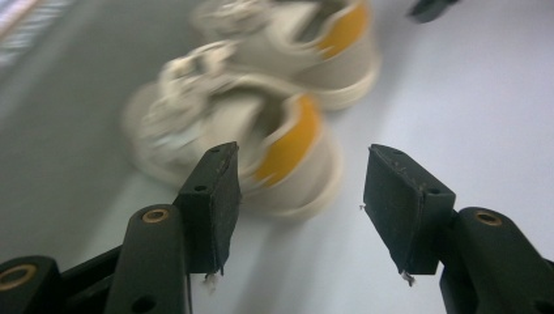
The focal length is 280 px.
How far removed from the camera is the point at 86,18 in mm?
294

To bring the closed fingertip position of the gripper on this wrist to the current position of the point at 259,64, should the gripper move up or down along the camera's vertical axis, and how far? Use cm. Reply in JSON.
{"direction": "up", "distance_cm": 7.1}

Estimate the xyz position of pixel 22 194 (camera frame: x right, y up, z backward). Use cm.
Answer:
(-19.5, -2.8, -21.6)

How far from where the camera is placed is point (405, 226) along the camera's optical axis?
0.077 meters

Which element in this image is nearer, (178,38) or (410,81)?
(410,81)

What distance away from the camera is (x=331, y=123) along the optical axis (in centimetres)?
22.0

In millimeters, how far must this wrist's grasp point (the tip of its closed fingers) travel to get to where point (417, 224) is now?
50

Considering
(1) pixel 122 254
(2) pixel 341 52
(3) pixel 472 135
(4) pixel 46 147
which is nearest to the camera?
(1) pixel 122 254

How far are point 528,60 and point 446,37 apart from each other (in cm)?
6.5

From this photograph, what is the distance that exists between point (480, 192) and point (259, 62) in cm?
17.3

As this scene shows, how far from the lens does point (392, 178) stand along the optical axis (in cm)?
8.3

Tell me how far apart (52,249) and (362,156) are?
0.228 m

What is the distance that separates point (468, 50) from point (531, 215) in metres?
0.140

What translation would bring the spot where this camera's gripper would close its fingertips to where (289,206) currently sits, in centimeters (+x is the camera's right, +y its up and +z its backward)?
(-0.2, -2.2, -5.7)

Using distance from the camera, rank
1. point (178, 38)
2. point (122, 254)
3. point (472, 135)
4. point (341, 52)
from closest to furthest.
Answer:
point (122, 254) < point (341, 52) < point (472, 135) < point (178, 38)

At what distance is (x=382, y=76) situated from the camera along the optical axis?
9.22 inches

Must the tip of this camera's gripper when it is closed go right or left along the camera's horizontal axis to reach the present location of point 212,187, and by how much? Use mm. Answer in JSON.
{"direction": "left", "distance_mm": 27}

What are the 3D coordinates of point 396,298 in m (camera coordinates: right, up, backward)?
(0.071, -0.084, -0.168)

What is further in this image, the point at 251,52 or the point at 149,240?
the point at 251,52

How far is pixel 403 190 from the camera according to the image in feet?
0.258

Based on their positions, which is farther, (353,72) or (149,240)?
(353,72)

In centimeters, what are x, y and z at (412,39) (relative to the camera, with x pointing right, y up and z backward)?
(11.8, 10.3, -24.7)

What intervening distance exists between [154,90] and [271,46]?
0.384 ft

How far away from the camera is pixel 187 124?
166mm

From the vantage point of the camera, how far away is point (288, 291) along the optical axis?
17.5cm

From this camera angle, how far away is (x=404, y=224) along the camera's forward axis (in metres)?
0.078

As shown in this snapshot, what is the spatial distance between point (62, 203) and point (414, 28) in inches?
12.75
